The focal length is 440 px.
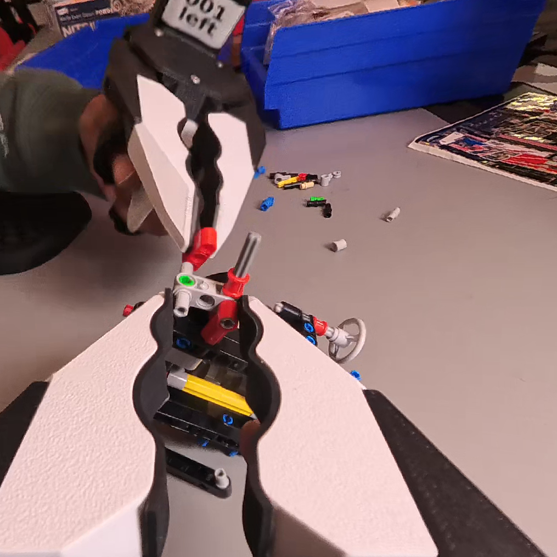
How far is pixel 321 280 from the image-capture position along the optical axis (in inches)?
12.48

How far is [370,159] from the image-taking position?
18.66 inches

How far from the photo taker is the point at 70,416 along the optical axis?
3.07 inches

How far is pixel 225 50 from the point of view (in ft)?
2.47

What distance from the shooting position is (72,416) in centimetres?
7.8

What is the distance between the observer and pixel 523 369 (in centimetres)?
24.8

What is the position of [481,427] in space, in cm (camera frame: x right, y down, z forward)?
(9.5, 7.2, 21.9)

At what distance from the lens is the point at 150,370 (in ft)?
0.31

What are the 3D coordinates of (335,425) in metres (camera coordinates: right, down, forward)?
(0.011, 0.029, 0.084)

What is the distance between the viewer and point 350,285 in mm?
311

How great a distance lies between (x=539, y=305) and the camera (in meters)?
0.29

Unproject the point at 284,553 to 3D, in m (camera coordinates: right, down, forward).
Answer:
(0.001, 0.045, 0.068)
